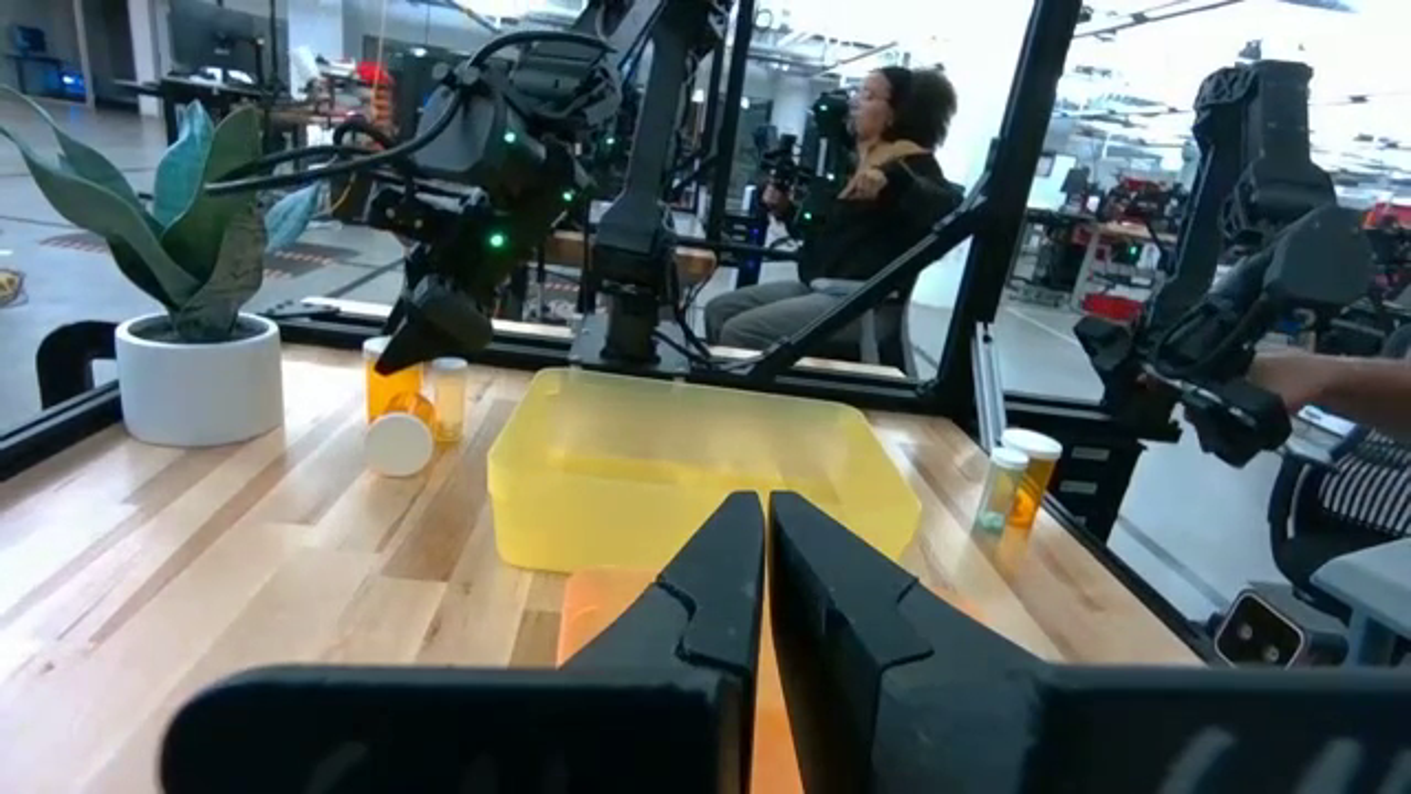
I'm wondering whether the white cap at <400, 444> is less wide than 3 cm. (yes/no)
no
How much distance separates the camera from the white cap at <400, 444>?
50.9 cm
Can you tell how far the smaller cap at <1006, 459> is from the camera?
55.4 cm
